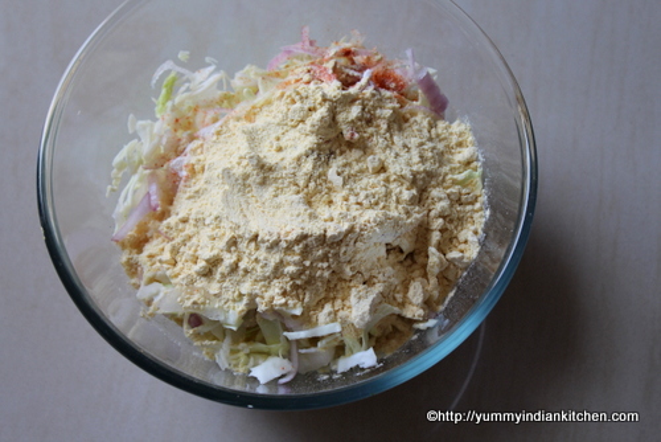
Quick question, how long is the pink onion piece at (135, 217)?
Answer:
2.3 cm.
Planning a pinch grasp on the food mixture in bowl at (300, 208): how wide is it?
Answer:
14.3 cm.
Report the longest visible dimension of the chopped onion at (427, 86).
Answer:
3.2 cm.
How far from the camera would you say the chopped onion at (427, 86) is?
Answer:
35.1 cm.
